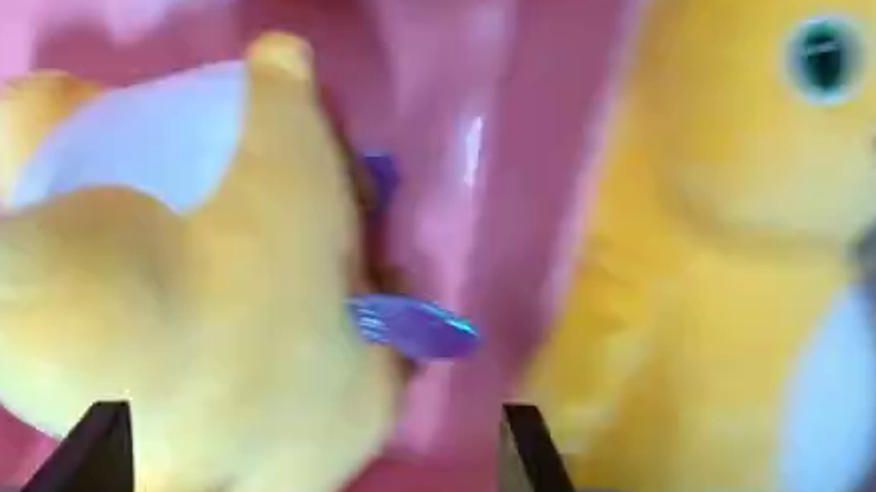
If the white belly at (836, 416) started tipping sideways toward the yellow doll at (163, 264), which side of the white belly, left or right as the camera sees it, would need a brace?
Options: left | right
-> left
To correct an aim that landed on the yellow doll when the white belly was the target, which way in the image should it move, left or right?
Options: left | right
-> right
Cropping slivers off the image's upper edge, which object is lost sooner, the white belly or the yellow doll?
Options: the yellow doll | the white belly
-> the yellow doll
